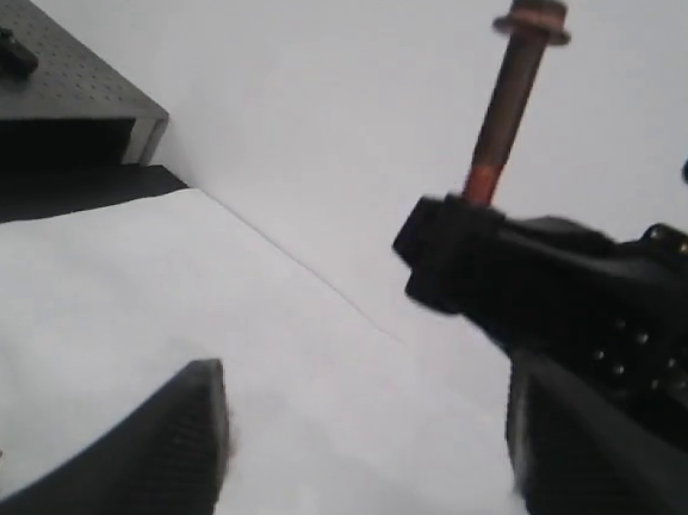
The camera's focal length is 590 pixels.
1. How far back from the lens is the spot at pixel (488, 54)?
Roughly 0.598 meters.
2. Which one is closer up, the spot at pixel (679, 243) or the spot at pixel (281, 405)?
The spot at pixel (679, 243).
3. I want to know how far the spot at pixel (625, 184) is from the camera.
Roughly 0.576 meters.
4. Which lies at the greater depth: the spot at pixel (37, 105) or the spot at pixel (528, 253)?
The spot at pixel (37, 105).
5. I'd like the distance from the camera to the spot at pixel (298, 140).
Roughly 0.709 meters.
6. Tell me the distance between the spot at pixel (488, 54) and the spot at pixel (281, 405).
Roughly 0.405 meters.
